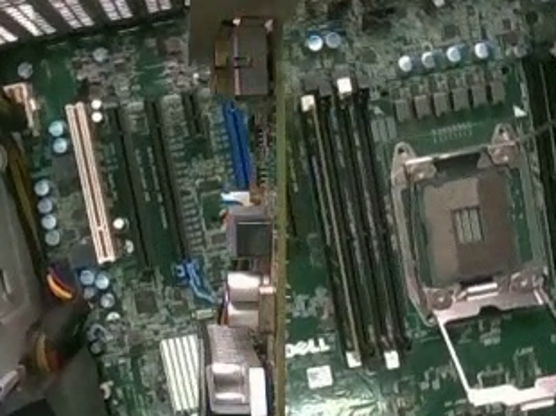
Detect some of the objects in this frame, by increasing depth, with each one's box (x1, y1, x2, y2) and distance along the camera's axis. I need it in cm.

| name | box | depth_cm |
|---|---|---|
| black RAM slot | [145, 100, 188, 260] | 38.0 |
| black RAM slot | [317, 97, 378, 360] | 38.2 |
| black RAM slot | [104, 104, 152, 269] | 38.4 |
| black RAM slot | [353, 90, 411, 350] | 38.6 |
| metal CPU socket | [420, 170, 517, 287] | 38.8 |
| black RAM slot | [335, 97, 396, 351] | 38.8 |
| black RAM slot | [300, 108, 361, 355] | 39.0 |

